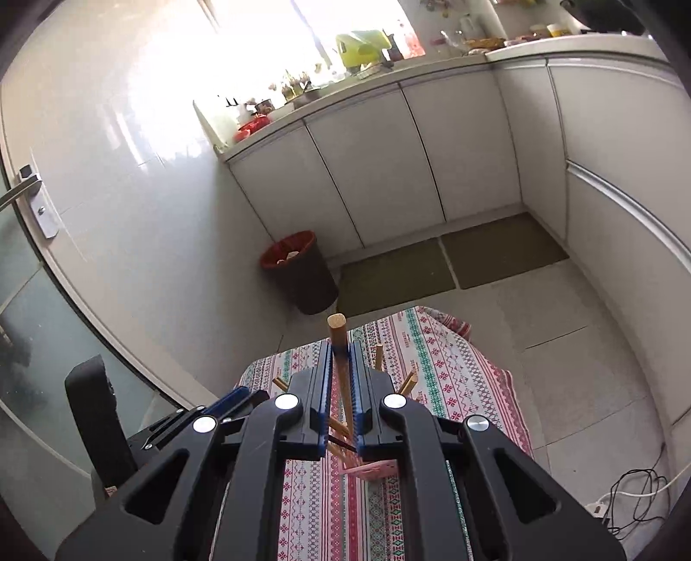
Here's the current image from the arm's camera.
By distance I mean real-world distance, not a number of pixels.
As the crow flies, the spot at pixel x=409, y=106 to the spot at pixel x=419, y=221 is 20 inches.
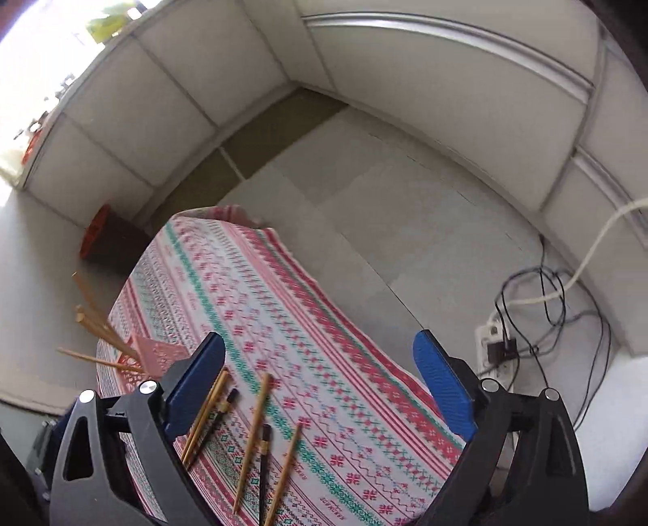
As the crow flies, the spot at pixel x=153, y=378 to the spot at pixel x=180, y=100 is 40 inches.
